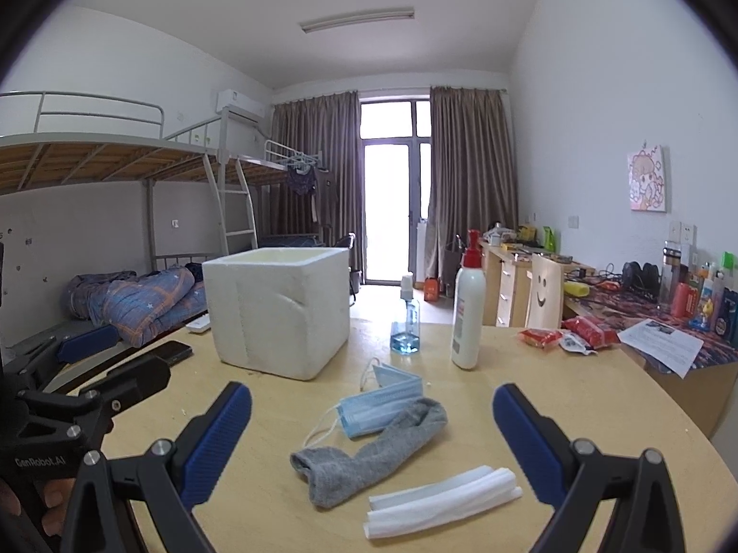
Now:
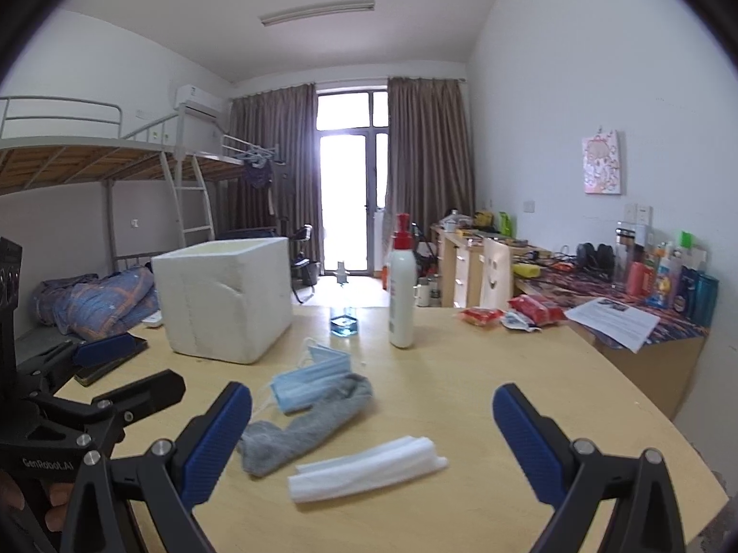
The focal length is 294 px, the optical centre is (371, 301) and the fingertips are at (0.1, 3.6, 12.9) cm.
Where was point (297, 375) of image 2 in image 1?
[367, 398]
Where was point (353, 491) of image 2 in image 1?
[433, 525]
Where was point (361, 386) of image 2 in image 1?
[434, 411]
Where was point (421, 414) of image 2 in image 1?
[491, 441]
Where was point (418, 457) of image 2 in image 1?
[500, 489]
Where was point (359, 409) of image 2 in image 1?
[432, 436]
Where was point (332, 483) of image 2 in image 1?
[414, 518]
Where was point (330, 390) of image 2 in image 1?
[401, 415]
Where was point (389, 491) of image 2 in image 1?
[466, 523]
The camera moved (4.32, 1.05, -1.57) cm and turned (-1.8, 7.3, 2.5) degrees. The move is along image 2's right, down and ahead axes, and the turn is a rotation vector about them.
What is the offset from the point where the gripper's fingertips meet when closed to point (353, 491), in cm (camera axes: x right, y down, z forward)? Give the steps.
Same point in image 1: (433, 525)
Lens distortion: too large to triangulate
Depth by eye ≈ 18.5 cm
Right of the camera ≈ -1.3 cm
Down from the camera ≈ 14.2 cm
From the fingertips = (right, down, depth) - fingertips = (-1.3, 14.2, 18.5) - (0.1, 3.6, 12.9) = (-1.4, 10.6, 5.6) cm
Is that point where the fingertips would close? no
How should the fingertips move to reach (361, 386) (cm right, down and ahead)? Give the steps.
Same point in image 1: (434, 411)
Lens distortion: too large to triangulate
Depth by eye ≈ 30.8 cm
Right of the camera ≈ -1.1 cm
Down from the camera ≈ 9.2 cm
From the fingertips = (right, down, depth) - fingertips = (-1.1, 9.2, 30.8) - (0.1, 3.6, 12.9) = (-1.2, 5.6, 17.9) cm
Is that point where the fingertips would close? no
